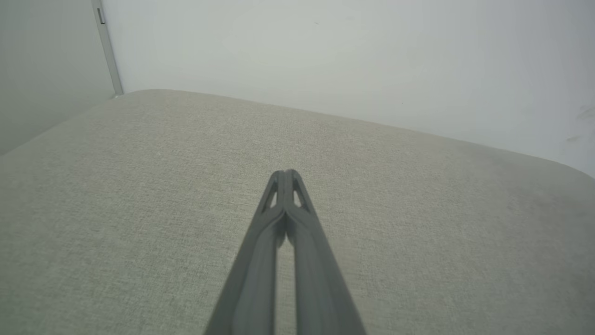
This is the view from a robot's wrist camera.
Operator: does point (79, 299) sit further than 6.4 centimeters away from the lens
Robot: yes
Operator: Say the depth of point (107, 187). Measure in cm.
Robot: Point (107, 187) sits about 23.3 centimeters away.
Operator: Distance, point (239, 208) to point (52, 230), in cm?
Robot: Around 16.2 centimeters.
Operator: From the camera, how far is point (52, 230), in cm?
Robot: The camera is 18.9 centimeters from point (52, 230).
